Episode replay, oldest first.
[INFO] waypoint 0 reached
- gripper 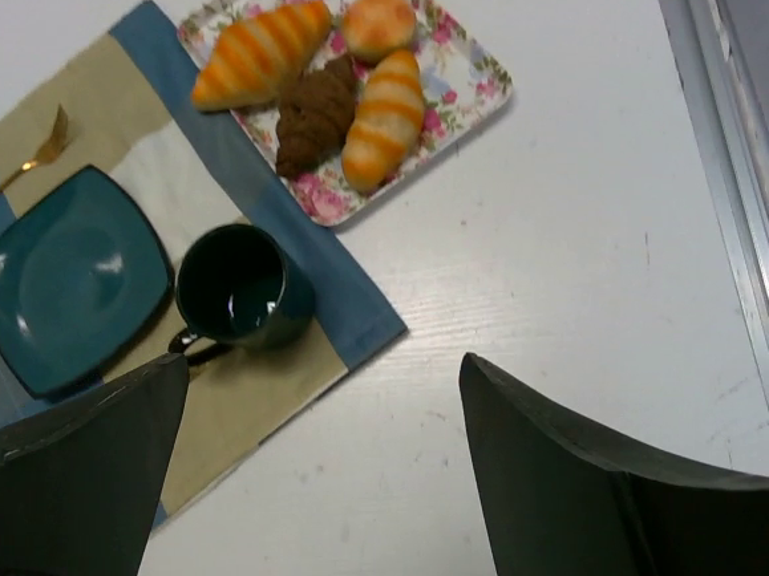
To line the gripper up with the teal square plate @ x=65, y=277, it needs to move 10.4 inches to the left.
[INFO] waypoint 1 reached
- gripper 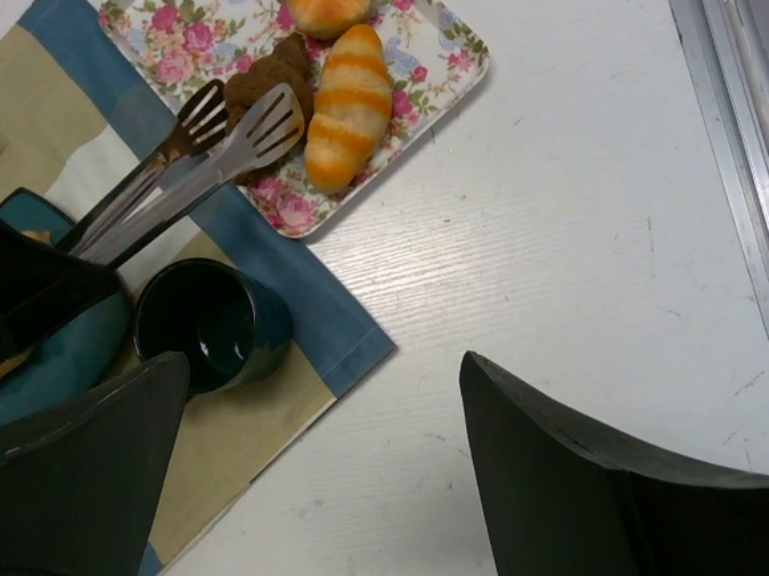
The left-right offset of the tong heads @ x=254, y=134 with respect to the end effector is 2.3 inches to the left.
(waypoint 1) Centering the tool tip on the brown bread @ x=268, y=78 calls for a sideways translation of 2.1 inches to the left.
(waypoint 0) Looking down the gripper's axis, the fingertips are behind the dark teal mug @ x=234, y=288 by 8.6 inches.
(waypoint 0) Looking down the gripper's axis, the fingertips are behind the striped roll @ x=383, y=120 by 12.5 inches.
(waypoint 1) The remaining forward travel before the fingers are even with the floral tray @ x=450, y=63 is 12.8 inches.
